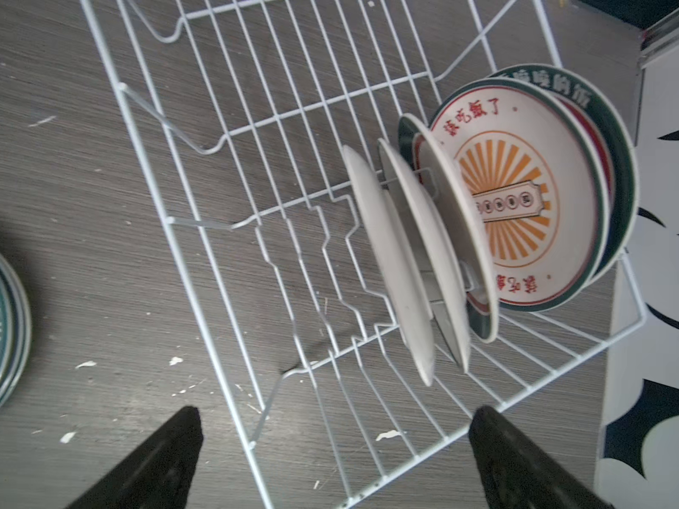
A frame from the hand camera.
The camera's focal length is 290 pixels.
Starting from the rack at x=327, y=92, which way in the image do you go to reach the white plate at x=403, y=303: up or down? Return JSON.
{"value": "down"}
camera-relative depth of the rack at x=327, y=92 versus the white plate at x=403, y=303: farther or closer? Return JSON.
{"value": "farther"}
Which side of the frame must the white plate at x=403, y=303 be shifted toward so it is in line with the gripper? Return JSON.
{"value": "left"}
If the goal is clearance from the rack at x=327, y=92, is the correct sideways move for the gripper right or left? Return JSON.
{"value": "right"}
